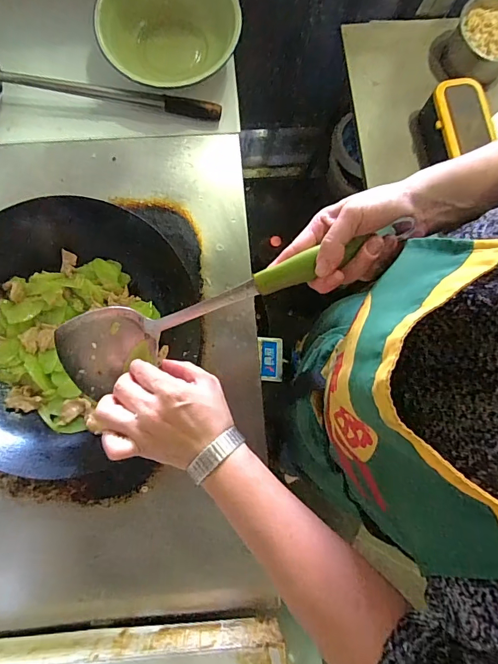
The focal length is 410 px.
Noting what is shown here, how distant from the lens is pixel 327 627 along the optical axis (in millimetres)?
330

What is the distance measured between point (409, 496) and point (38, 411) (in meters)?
0.509

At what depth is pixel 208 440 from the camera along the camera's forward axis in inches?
14.92

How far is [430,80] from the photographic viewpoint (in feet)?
2.632

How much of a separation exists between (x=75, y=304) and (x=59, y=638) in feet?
1.541

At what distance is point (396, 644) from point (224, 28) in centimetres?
91.2

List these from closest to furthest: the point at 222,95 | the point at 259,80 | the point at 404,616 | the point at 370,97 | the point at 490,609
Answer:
the point at 490,609 → the point at 404,616 → the point at 222,95 → the point at 370,97 → the point at 259,80

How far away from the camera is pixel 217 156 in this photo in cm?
69.7

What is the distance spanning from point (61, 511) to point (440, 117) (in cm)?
88.8

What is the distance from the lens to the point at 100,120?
0.683m

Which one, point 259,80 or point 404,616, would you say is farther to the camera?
point 259,80

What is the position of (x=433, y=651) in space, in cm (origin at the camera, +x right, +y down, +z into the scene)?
(12.1, 21.1, 29.8)

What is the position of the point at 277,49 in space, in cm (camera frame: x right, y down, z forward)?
(6.9, -73.1, 101.0)

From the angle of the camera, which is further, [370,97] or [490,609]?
[370,97]

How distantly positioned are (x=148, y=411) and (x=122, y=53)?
2.165 ft

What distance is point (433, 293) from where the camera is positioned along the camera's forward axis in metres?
0.270

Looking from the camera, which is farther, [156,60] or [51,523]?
[156,60]

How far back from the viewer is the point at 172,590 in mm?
652

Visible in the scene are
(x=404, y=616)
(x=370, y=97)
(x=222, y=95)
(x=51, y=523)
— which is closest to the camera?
(x=404, y=616)

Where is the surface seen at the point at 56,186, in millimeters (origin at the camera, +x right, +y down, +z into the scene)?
(-326, -248, 649)

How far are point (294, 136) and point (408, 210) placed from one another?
45.11 inches

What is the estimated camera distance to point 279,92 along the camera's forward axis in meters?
1.162

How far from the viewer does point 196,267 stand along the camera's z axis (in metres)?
0.660
